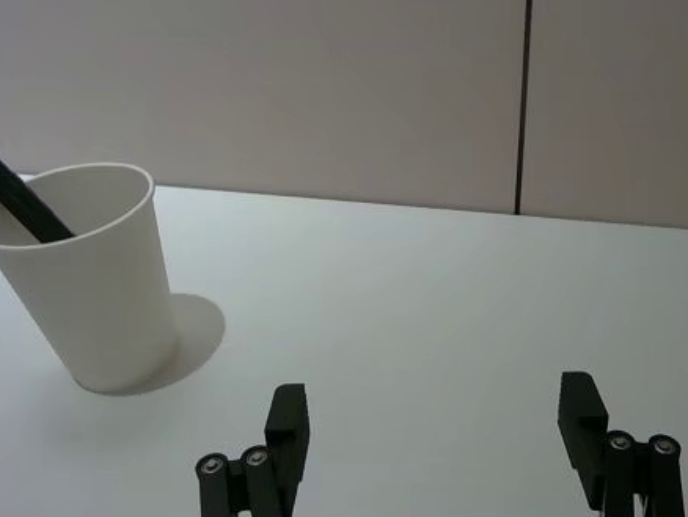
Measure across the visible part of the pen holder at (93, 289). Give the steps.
Actual span ~ 12.9 cm
Opposite edges: (39, 177), (170, 357)
Span in pixels = sqrt((170 - 39)**2 + (357 - 177)**2) = 223 px
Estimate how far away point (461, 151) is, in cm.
49.5
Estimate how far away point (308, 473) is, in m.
0.316
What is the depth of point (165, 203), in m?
0.538
